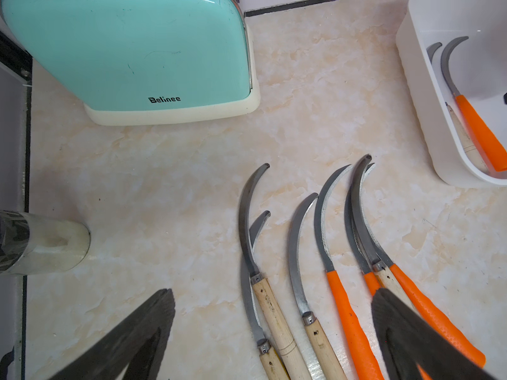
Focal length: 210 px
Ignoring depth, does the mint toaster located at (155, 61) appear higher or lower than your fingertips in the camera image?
higher
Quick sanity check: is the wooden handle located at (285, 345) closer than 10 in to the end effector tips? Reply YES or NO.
YES
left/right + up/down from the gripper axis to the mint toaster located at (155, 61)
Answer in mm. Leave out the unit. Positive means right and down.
-137, -93
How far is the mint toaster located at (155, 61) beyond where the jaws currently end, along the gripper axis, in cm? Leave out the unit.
22.3
